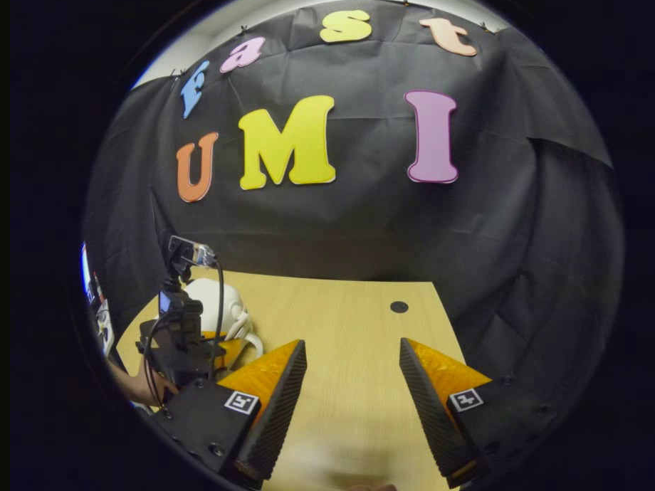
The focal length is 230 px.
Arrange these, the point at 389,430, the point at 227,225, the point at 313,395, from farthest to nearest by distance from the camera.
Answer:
the point at 227,225 → the point at 313,395 → the point at 389,430

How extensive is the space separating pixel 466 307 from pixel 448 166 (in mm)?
590

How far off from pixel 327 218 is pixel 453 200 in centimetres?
39.7

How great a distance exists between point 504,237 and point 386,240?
41.7 centimetres

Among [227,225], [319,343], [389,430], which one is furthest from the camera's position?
[227,225]

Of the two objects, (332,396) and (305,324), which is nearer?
(332,396)

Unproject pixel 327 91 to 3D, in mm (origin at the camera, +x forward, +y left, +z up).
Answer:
(566, 15, 534)

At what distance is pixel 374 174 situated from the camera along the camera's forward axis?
64.2 centimetres

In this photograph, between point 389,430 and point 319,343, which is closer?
point 389,430

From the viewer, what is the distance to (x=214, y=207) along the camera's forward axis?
2.550ft

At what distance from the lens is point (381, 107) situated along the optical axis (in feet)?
1.83

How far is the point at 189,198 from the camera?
76.5cm

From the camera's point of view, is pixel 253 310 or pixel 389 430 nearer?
pixel 389 430

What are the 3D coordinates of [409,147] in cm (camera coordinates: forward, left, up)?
(58.7, -22.5, 32.4)

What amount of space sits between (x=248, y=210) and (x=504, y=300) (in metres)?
1.05

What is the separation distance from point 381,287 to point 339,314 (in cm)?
20.6

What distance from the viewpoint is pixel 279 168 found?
69.4 cm

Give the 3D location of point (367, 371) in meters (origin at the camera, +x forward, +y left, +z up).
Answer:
(0.429, -0.082, -0.303)

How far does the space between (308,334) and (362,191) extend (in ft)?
1.56

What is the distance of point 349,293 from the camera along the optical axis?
739 millimetres

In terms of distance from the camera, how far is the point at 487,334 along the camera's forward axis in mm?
782

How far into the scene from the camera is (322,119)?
60.7cm

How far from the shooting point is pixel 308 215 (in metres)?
0.74
